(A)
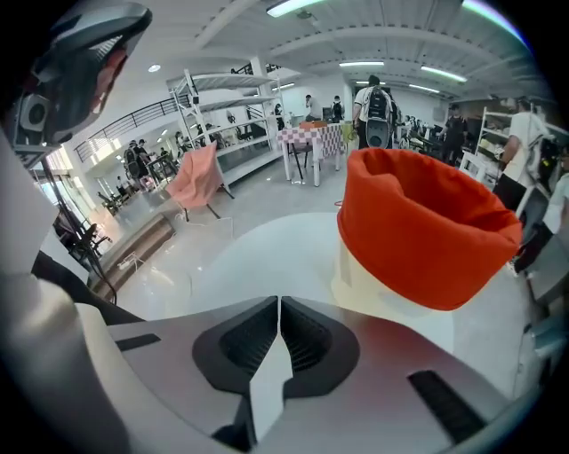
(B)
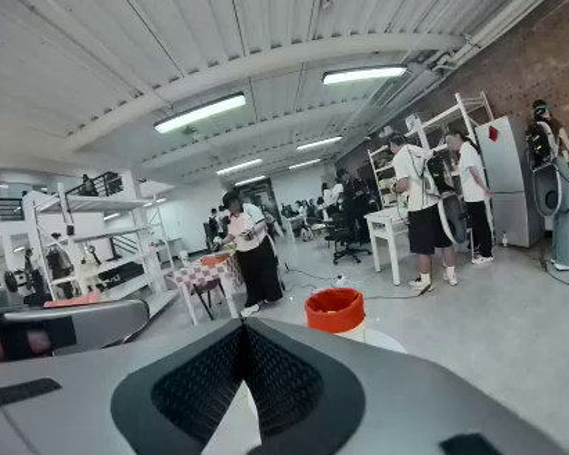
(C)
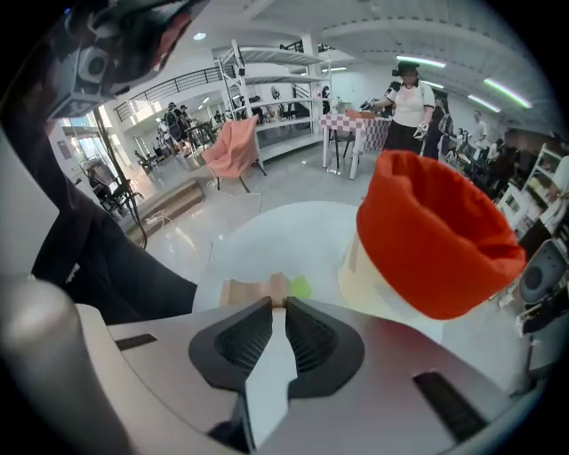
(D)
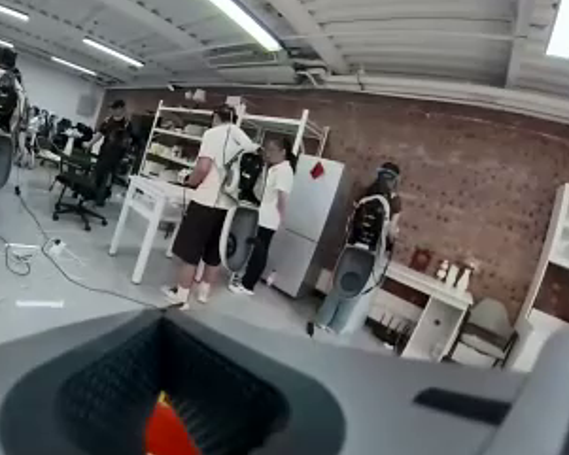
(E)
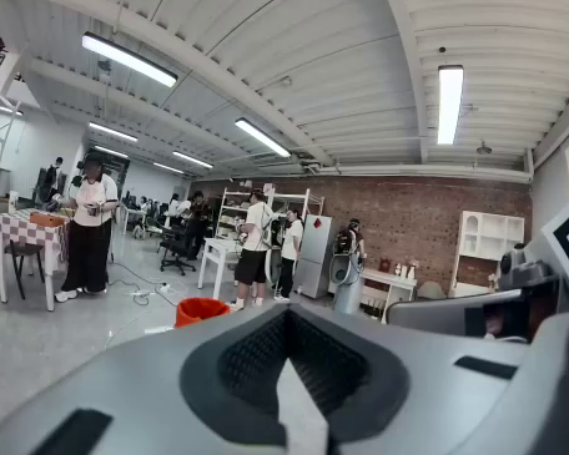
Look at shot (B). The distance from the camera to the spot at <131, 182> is 3069 mm.
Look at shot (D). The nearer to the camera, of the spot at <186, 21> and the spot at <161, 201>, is the spot at <161, 201>.
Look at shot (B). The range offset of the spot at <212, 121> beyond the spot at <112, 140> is 766 mm.
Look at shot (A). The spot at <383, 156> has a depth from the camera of 131 mm.
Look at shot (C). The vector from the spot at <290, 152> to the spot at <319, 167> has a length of 927 mm.
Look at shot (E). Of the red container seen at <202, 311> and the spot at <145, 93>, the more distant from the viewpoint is the spot at <145, 93>.
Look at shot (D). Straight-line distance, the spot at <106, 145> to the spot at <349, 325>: 2999 mm.
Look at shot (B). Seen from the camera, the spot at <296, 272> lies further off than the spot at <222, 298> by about 484 mm.
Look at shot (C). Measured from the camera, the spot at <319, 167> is 1846 mm away.
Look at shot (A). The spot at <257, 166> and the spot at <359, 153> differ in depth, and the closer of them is the spot at <359, 153>.
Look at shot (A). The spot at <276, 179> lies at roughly 2106 mm from the camera.
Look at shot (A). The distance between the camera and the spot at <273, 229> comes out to 324 mm.
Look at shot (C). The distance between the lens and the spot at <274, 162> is 2199 mm.
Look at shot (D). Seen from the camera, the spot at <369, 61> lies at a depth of 3272 mm.
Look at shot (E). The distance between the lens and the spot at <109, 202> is 1454 mm.
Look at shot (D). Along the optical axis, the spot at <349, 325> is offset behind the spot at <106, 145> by 577 mm.
